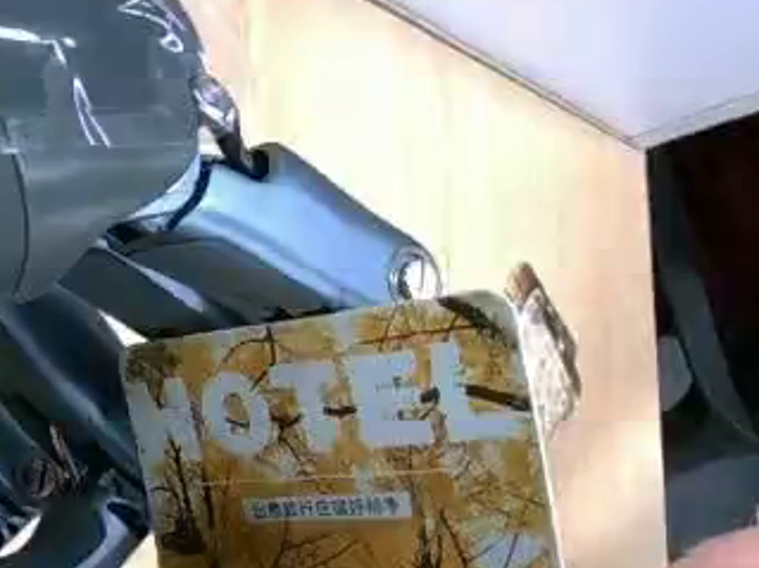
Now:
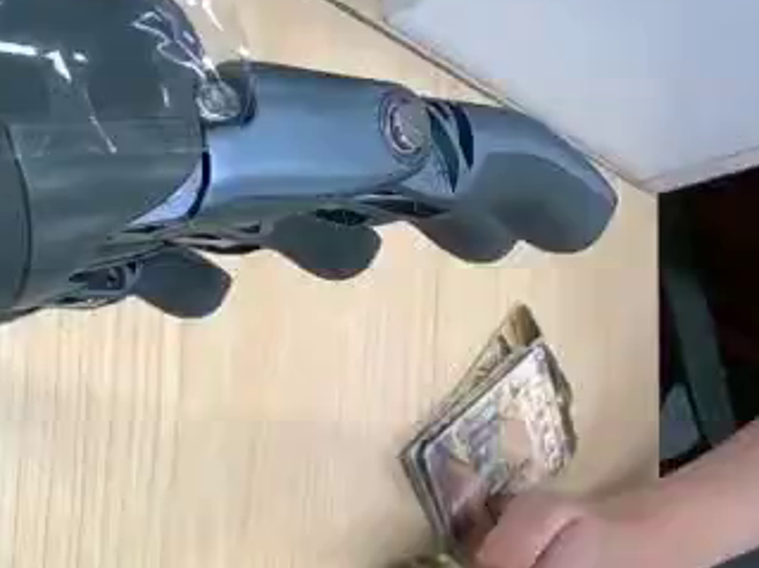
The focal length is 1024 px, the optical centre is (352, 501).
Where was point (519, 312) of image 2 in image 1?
[522, 269]
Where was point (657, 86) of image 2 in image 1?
[644, 45]
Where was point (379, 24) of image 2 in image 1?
out of view
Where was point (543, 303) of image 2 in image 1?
[544, 260]
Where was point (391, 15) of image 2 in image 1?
out of view
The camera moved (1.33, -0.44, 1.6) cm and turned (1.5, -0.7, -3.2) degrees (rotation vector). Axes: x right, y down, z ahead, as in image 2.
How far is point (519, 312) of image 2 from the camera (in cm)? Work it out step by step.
Same point in image 1: (522, 269)
Lens distortion: small
With the camera's turn undone = (522, 269) rotated by (-1.5, 0.7, 3.2) degrees = (546, 307)
Parallax in x = 546 - 519 = 27 px
Pixels from centre = 546 - 352 = 194 px
Depth = (focal length * move right - pixels from centre * move ahead) / parallax = (1024 * 1.33 - 194 * 1.6) / 27 = (1361.92 - 310.4) / 27 = 1051.52 / 27 = 38.9 cm
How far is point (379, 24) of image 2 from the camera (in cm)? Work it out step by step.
Same point in image 1: out of view, so can't triangulate
Depth ~ 34.1 cm
